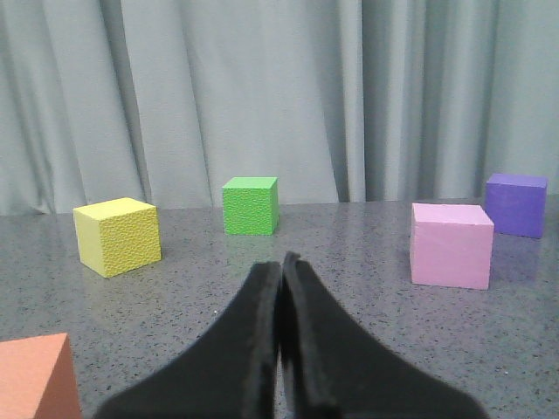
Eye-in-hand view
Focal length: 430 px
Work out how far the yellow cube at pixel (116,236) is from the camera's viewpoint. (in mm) roughly 417 mm
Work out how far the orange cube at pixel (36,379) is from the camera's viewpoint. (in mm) roughly 180 mm
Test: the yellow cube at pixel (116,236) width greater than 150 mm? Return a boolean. false
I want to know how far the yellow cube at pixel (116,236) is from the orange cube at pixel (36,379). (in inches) roughly 9.7 in
